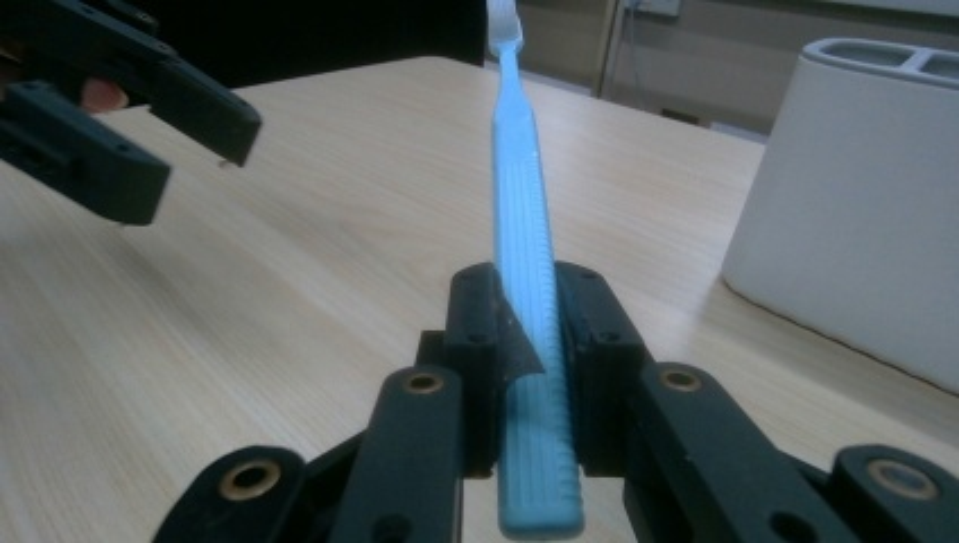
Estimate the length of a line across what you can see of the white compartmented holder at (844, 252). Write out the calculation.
Real size ≈ 13.4 cm
Edges: (841, 39), (841, 340)
Size in the image = 340 − 39 = 301 px
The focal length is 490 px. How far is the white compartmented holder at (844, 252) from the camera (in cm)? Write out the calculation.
Depth = focal length × real size ÷ size in the image = 490 × 13.4 ÷ 301 = 21.8 cm
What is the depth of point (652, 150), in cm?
40.9
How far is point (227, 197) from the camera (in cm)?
30.2
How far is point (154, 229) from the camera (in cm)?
26.9
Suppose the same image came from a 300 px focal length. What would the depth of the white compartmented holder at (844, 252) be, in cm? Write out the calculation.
Depth = focal length × real size ÷ size in the image = 300 × 13.4 ÷ 301 = 13.4 cm
